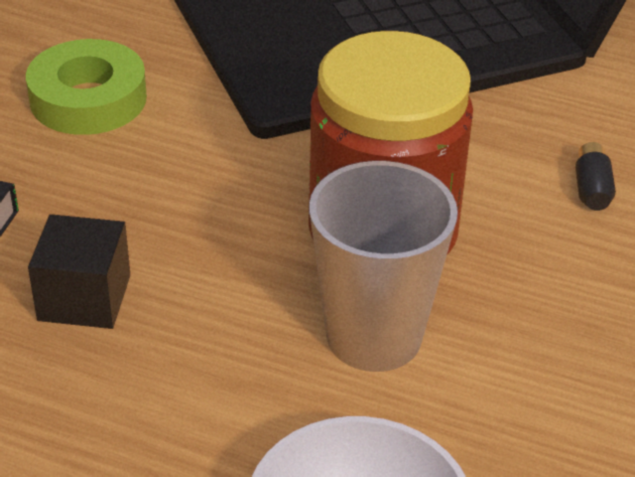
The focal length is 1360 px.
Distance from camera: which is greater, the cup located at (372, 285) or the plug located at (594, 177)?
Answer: The plug
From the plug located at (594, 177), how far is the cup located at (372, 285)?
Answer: About 18.5cm
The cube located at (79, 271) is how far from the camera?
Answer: About 63.5cm
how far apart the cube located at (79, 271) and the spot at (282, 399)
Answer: About 11.1cm
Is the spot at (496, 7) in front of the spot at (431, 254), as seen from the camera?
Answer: No
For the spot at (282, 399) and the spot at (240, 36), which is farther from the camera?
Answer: The spot at (240, 36)
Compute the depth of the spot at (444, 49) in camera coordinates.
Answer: About 66.0cm
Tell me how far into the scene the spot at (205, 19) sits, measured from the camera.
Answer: About 83.8cm
